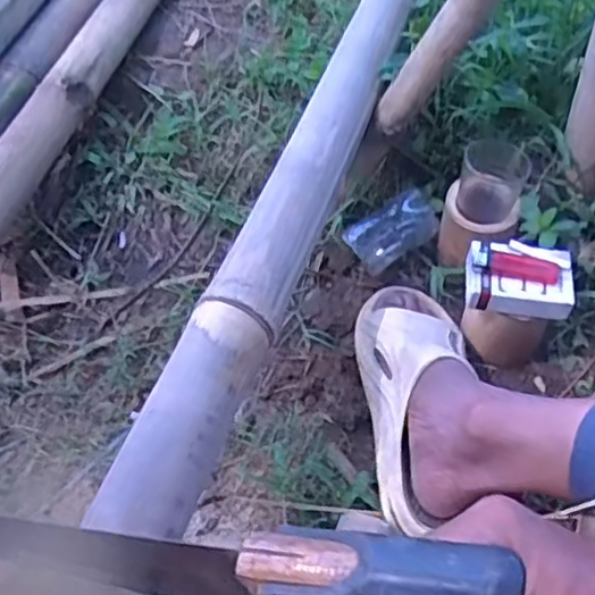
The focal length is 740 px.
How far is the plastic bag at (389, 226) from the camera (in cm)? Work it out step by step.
Edges: (356, 256), (432, 205)
Physical size ≈ 10.0 cm
Apparent size = √((432 - 356)² + (256 - 205)²) = 92 px
Distance from the camera = focal length × physical size / apparent size = 740 × 10.0 / 92 = 80.4 cm
